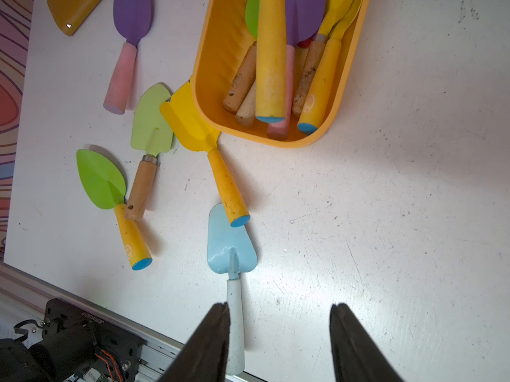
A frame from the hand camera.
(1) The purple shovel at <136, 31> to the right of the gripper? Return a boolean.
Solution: False
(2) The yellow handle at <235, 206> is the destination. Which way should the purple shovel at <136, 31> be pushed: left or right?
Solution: Right
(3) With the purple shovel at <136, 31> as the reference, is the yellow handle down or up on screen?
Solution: Down
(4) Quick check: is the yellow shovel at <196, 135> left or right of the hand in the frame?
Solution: Left
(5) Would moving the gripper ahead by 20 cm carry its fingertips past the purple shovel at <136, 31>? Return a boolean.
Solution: False
